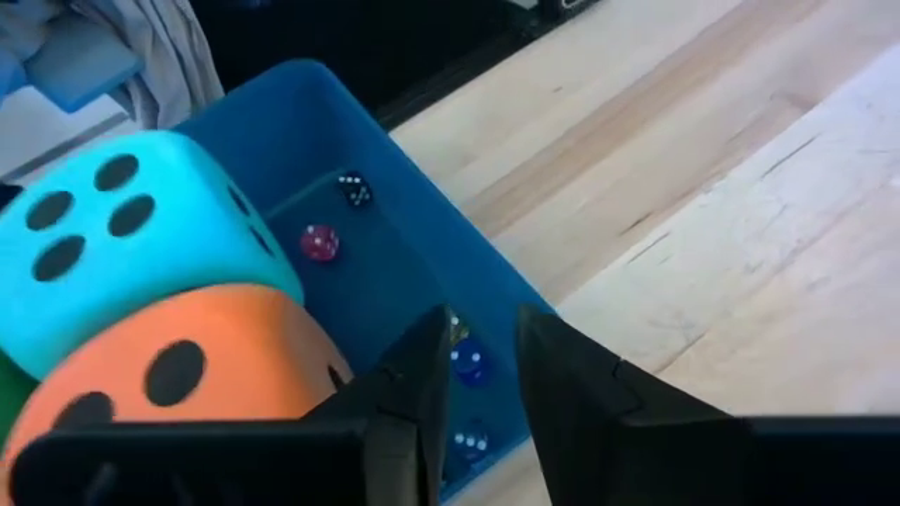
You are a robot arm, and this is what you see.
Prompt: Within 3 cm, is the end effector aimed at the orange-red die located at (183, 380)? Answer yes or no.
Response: No

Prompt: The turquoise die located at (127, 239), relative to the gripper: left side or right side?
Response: Left

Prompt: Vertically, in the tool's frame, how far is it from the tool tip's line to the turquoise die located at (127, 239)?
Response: 0.8 cm up

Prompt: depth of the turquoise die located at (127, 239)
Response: 14.4 cm

